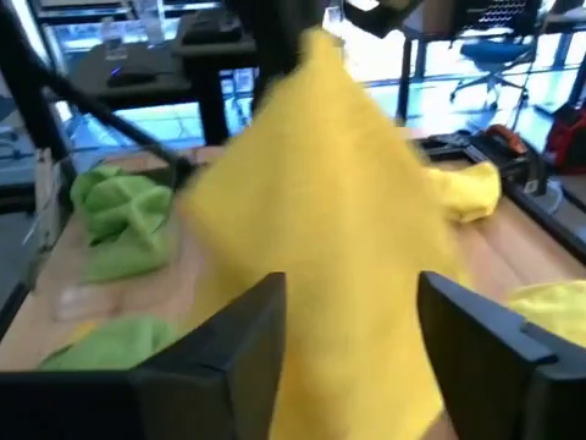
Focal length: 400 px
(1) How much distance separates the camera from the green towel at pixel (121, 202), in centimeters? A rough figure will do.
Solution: ~56 cm
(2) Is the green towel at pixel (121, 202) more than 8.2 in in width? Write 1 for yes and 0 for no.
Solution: 0
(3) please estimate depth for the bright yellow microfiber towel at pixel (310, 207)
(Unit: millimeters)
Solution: ~137 mm
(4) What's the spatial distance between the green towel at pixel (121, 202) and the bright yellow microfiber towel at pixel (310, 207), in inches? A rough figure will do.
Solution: ~20 in
